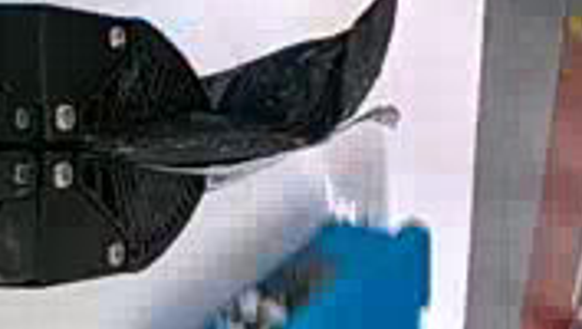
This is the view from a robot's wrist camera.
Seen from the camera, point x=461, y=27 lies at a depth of 23 inches.
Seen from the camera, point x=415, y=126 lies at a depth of 24 inches.
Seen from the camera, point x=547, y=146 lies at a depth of 125 inches.
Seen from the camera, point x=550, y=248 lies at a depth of 156 inches.
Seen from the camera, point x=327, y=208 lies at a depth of 22 inches.
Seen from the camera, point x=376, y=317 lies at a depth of 25 inches.
